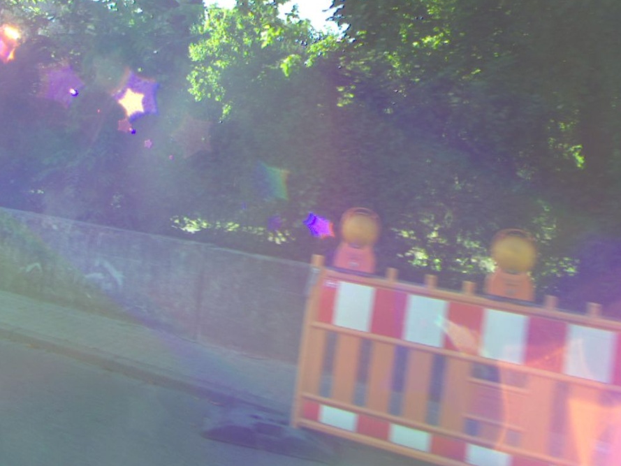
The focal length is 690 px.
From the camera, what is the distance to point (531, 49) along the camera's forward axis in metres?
7.21

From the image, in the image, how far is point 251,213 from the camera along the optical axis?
724 centimetres

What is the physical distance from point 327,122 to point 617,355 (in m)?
3.70

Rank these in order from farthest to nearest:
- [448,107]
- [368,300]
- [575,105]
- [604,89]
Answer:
1. [575,105]
2. [604,89]
3. [448,107]
4. [368,300]

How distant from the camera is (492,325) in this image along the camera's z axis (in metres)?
3.93

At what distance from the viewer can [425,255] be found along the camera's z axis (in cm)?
700

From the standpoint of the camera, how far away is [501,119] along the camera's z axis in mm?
6584

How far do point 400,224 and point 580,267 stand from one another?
184cm

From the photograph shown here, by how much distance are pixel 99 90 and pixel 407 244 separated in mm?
3941

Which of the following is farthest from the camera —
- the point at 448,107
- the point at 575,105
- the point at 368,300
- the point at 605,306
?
the point at 575,105

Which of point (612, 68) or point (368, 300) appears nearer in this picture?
point (368, 300)

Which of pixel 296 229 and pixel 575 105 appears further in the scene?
pixel 575 105

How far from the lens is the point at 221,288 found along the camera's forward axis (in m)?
5.75

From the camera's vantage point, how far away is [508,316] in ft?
12.8

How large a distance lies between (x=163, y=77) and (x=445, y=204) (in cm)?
465

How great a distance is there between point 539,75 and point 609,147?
139 centimetres

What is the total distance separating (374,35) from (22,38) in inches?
200

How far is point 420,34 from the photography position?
716 centimetres

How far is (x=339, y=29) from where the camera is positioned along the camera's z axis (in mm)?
7729

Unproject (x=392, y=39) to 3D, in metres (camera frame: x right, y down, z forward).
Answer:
(0.83, -1.93, 7.27)

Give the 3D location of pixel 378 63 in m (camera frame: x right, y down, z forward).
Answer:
(0.63, -1.55, 6.62)

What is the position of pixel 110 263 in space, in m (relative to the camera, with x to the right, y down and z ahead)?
(-1.81, 0.27, 6.08)

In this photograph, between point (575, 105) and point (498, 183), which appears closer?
point (498, 183)
